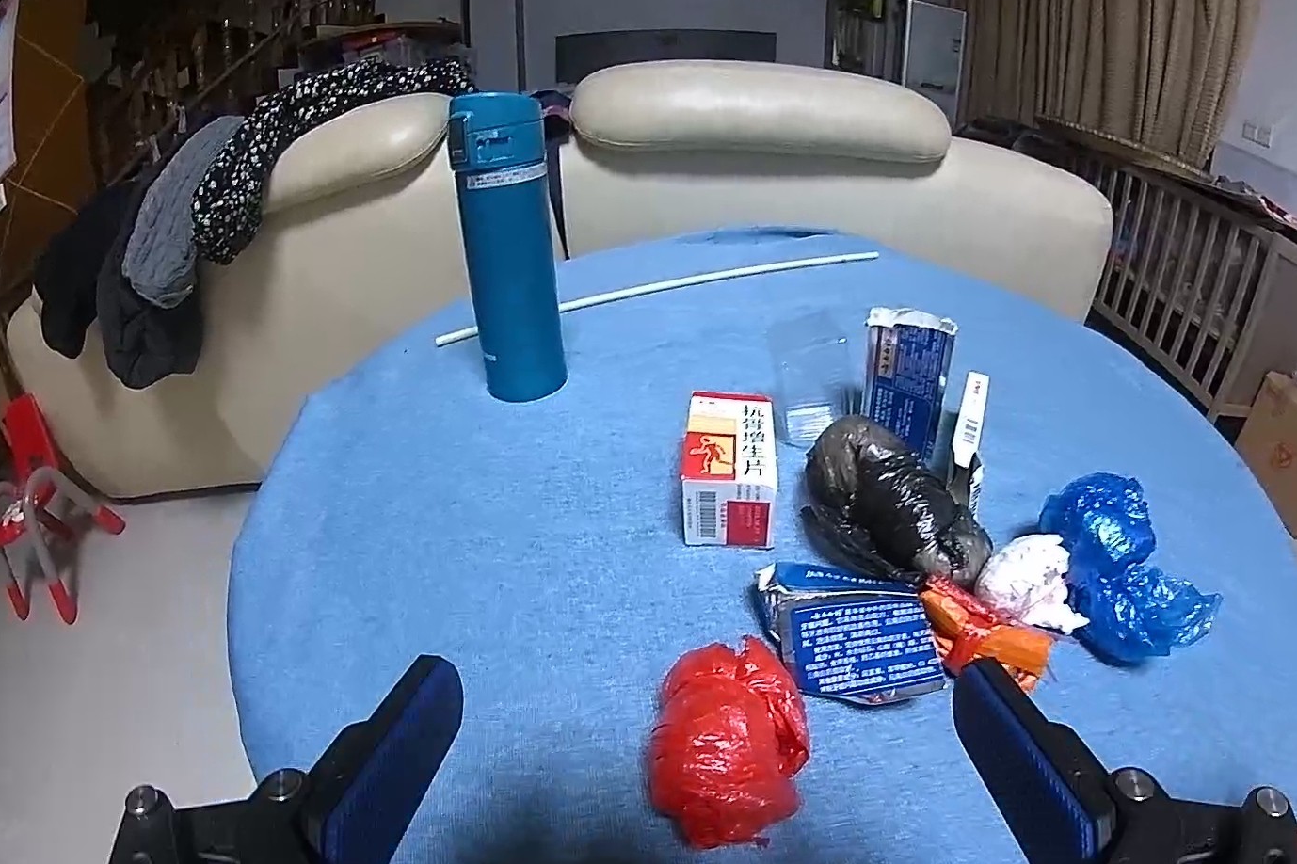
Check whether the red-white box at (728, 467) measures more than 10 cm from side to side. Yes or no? No
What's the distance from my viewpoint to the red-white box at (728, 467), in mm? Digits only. 288
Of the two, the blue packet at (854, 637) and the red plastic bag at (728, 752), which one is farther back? blue packet
